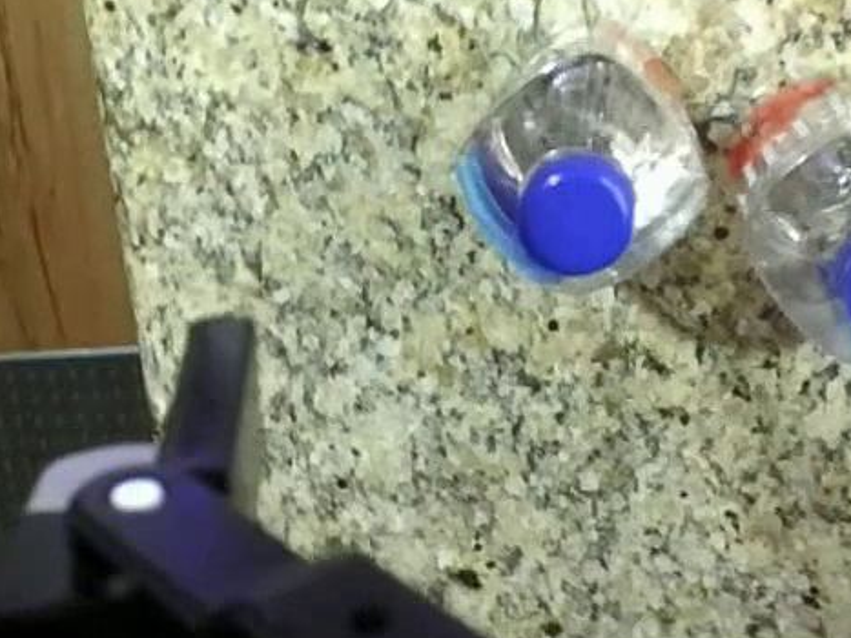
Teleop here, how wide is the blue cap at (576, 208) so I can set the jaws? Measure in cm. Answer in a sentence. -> Edge to edge, the blue cap at (576, 208) spans 2.9 centimetres.
